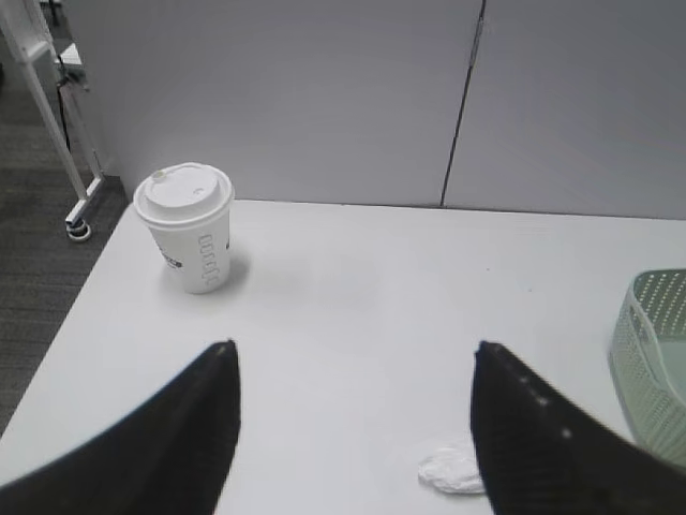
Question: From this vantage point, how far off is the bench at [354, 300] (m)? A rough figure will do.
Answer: Around 0.53 m.

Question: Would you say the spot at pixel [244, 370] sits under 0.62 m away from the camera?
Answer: Yes.

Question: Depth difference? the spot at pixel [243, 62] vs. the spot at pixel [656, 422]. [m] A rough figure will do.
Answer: Around 0.13 m.

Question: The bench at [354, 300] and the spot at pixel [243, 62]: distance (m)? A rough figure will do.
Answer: Around 0.26 m.

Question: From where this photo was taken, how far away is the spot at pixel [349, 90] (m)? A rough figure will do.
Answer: Around 0.55 m.

